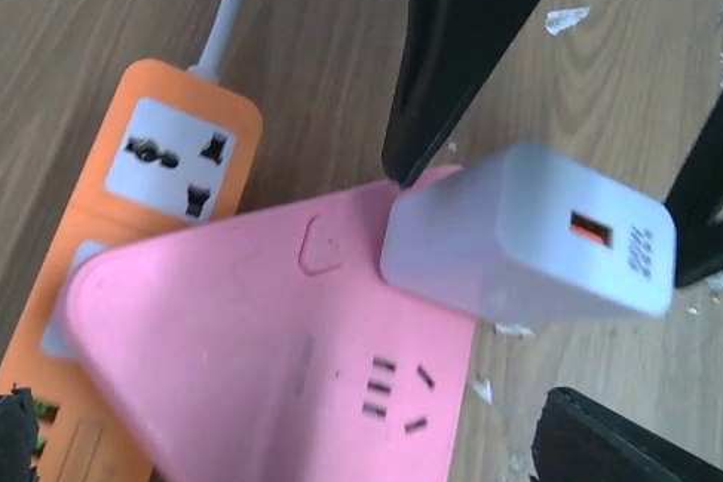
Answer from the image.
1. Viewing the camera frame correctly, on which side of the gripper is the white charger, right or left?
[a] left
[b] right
[b] right
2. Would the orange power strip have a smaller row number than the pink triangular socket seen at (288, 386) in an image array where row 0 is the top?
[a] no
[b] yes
[b] yes
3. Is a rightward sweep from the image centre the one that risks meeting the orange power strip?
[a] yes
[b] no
[b] no
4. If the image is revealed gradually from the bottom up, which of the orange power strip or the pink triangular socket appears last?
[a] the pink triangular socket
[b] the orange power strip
[b] the orange power strip
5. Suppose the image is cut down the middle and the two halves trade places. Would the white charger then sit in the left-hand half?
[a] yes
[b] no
[a] yes
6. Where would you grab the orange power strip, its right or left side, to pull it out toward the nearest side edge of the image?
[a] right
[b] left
[b] left
